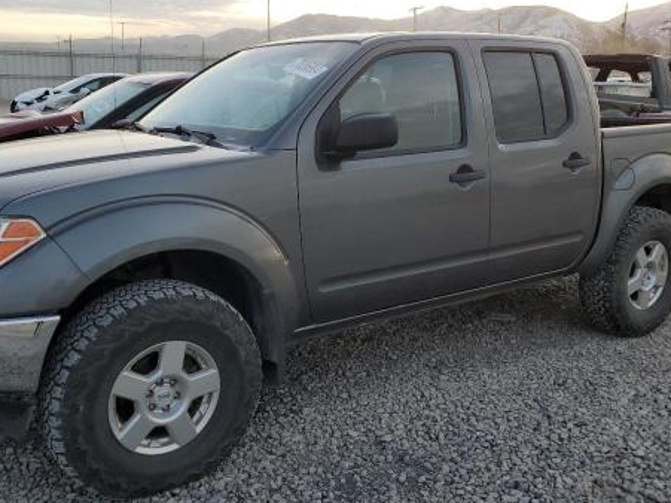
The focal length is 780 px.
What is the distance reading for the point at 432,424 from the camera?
3783 mm

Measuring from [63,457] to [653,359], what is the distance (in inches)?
134

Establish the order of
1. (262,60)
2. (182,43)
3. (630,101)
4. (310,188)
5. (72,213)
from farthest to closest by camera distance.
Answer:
(182,43) → (630,101) → (262,60) → (310,188) → (72,213)

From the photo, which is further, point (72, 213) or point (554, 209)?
point (554, 209)

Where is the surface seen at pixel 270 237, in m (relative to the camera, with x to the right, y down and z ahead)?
(-0.28, -0.06, 3.30)

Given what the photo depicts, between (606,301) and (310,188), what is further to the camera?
(606,301)

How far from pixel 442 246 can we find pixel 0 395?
83.1 inches

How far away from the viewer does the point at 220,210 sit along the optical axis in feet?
10.4

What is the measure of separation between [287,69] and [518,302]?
270 cm

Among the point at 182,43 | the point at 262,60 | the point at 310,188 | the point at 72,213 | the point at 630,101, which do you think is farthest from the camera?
the point at 182,43

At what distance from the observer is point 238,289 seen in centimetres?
350

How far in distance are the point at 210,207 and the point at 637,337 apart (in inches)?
124

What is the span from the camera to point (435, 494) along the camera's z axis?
3167 mm

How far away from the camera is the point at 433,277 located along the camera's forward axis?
392 cm

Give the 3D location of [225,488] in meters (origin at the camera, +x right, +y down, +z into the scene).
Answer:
(-0.46, 0.98, 3.22)

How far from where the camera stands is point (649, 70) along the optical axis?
29.8 ft

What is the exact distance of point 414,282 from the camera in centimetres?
384

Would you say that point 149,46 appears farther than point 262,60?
Yes

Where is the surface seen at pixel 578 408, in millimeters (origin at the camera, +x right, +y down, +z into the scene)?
(1250, 808, 3969)

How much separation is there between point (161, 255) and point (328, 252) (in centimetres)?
73

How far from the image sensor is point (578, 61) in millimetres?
4601

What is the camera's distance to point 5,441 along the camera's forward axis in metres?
3.55

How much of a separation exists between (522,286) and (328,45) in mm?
1741
